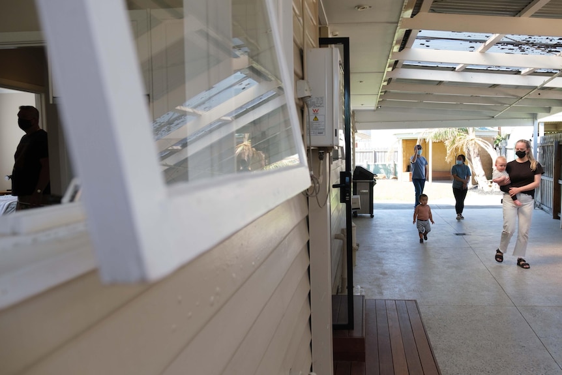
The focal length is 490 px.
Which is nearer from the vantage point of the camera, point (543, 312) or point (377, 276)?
point (543, 312)

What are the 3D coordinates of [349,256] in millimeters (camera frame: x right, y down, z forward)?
(527, 529, 3779)

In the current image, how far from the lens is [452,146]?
24406 mm

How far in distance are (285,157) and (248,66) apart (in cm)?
30

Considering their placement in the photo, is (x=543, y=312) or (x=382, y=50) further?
(x=382, y=50)

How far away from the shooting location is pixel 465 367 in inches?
148

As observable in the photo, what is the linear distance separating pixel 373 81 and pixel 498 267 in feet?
12.4

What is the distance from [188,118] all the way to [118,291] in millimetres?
588

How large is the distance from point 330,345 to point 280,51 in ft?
7.01

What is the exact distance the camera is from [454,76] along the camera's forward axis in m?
8.53

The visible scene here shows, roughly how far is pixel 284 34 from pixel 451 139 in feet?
79.2

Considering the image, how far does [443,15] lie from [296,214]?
156 inches

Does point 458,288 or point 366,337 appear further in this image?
point 458,288

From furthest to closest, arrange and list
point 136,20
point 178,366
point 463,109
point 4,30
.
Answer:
point 463,109 → point 4,30 → point 136,20 → point 178,366

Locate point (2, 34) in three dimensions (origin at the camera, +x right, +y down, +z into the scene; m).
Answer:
(-1.30, -0.71, 2.30)

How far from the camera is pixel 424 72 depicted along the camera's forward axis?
8.71 m

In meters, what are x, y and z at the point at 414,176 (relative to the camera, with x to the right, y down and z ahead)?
(3.18, -0.26, 11.70)

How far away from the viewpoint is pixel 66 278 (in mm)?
564

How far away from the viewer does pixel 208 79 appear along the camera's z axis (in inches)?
51.3

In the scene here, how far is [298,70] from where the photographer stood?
8.95 ft

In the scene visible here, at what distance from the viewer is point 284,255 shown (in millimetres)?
2092

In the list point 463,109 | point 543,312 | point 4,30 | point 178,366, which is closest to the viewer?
point 178,366

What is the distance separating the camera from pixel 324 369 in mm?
3074
